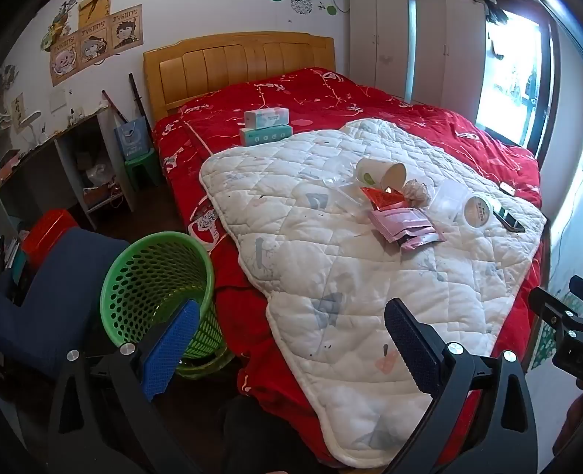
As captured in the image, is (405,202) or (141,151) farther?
(141,151)

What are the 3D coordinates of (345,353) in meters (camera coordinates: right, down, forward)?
(0.060, 0.128, 0.223)

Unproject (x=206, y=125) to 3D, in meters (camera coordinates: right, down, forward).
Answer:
(-0.356, -0.466, 0.827)

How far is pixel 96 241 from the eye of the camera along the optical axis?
47.6 centimetres

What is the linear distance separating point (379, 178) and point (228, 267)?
0.306 meters

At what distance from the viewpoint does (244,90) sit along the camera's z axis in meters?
1.301

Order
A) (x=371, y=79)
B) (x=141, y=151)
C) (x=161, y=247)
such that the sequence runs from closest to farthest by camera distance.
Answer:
(x=161, y=247), (x=141, y=151), (x=371, y=79)

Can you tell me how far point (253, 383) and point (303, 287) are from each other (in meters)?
0.137

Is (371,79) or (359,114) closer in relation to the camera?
(359,114)

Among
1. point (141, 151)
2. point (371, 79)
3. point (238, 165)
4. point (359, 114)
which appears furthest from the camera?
point (371, 79)

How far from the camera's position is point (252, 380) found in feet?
0.777

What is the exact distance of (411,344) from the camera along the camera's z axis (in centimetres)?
7.8

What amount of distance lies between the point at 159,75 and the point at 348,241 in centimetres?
178.7

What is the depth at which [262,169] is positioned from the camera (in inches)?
18.79

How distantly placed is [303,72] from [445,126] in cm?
121.8

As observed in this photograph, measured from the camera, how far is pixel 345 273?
0.272 metres

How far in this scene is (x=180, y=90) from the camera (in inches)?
51.27

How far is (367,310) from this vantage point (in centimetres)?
24.0

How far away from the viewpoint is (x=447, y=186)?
0.434m

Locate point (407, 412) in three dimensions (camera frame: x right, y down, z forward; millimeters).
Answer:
(107, 163, 142)

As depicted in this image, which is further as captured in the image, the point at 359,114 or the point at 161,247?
the point at 359,114

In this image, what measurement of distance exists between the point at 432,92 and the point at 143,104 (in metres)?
2.456

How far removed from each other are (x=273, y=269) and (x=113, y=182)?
5.052 ft
